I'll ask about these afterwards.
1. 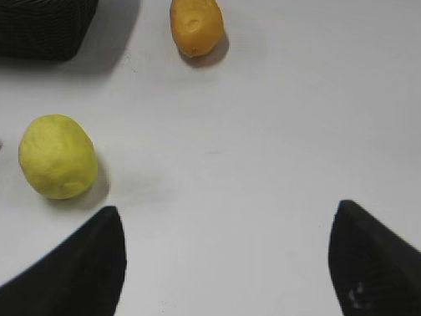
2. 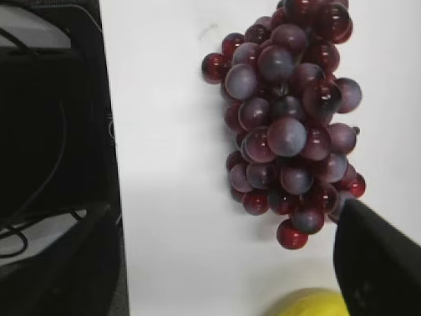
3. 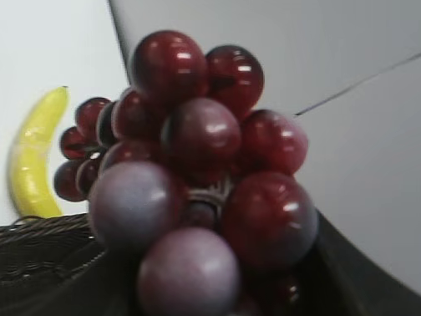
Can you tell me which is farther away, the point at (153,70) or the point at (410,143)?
the point at (410,143)
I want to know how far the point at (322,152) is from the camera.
55.0 centimetres
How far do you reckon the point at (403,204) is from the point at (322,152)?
12.1 centimetres
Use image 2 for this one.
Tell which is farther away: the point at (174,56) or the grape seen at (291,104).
the point at (174,56)
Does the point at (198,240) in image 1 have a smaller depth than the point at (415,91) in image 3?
yes
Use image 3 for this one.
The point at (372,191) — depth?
51.0 centimetres
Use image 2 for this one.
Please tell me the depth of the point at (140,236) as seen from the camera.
28.3 centimetres
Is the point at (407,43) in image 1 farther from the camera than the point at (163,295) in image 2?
yes
